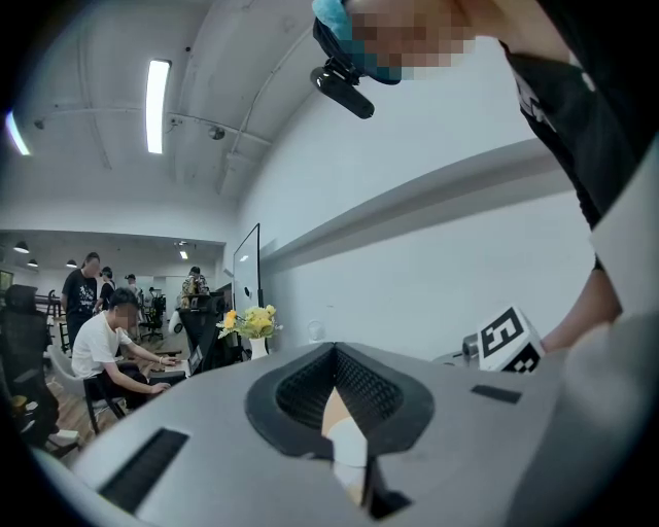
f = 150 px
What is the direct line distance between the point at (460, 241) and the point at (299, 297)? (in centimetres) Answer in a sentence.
Measured point to point, the point at (460, 241) and the point at (299, 297) are 120.5cm apart.
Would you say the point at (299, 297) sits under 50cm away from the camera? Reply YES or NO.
NO
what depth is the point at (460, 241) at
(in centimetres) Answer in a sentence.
Judging by eye, the point at (460, 241) is 51.4cm from the camera.
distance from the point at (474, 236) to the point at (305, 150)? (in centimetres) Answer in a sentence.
The point at (305, 150) lies at a distance from the point at (474, 236) of about 125.0cm.
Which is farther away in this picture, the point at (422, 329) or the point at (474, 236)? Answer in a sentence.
Of the point at (422, 329) and the point at (474, 236), the more distant from the viewpoint is the point at (422, 329).
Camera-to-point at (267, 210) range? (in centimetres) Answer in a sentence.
The distance from the camera to the point at (267, 210) is 152.0cm.
